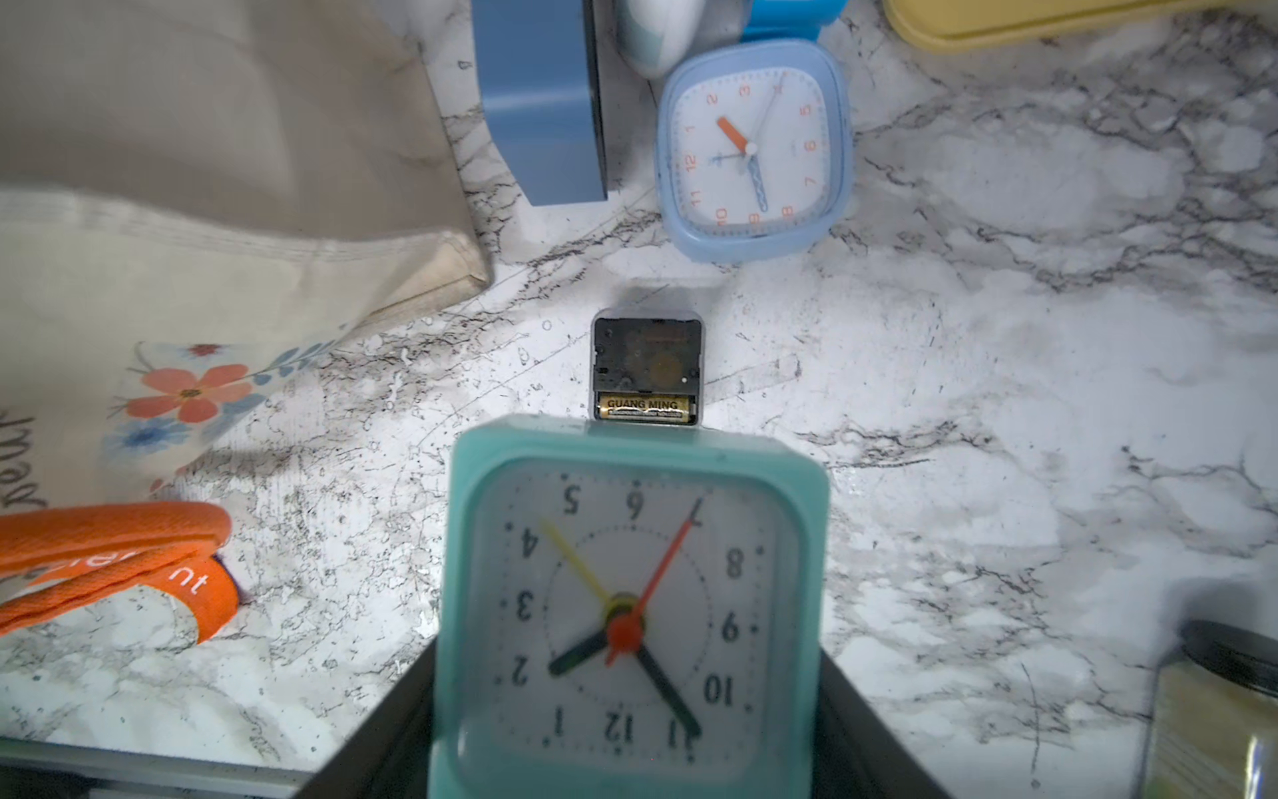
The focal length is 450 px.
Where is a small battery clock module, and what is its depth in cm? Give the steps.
Location: (647, 369)
Endpoints: (591, 365), (702, 371)
Size in the image = √((702 − 591)² + (371 − 365)²) = 111 px
Real size ≈ 5.9 cm
Depth = focal length × real size / size in the image = 450 × 5.9 / 111 = 23.9 cm
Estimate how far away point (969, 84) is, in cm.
24.0
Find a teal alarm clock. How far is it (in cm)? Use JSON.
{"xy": [630, 586], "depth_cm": 7.4}
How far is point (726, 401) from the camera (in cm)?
25.8
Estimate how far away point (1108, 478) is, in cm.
23.6
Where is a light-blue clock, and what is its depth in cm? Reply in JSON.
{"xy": [750, 153], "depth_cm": 22.4}
